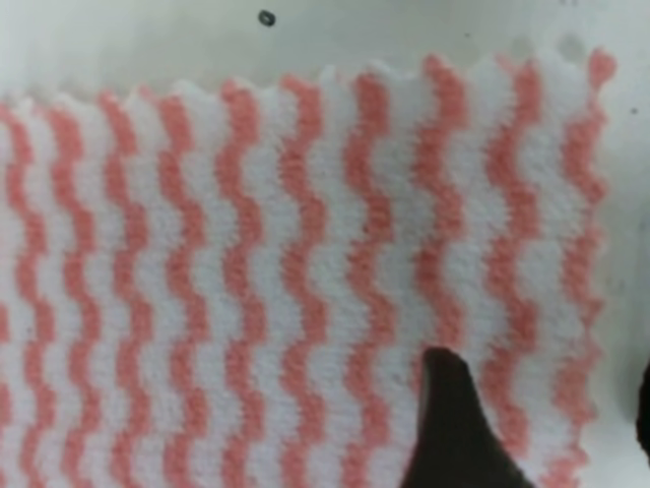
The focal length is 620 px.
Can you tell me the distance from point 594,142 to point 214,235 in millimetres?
79

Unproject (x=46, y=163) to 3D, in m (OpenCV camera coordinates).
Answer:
(-0.064, -0.024, 0.150)

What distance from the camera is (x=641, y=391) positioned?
0.12 meters

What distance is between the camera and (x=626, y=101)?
11.4 centimetres

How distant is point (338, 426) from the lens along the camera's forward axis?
0.442 ft

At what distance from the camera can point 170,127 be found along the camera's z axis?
13.8cm

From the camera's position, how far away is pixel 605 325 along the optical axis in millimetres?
120

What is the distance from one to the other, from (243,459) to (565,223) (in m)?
0.09

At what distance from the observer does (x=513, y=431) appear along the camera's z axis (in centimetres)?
12.7

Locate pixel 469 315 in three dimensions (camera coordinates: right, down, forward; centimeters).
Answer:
(3.1, 1.1, 12.5)

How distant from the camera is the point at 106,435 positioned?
5.92 inches

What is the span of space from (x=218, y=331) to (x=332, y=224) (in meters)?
0.04

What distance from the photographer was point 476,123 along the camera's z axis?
12.0 centimetres

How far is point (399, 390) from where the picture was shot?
130 mm

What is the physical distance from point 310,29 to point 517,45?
4.3cm

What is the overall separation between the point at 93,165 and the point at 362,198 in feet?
0.21

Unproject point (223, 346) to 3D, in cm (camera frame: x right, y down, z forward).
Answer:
(-2.0, 1.9, 14.0)

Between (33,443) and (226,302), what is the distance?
0.217 feet
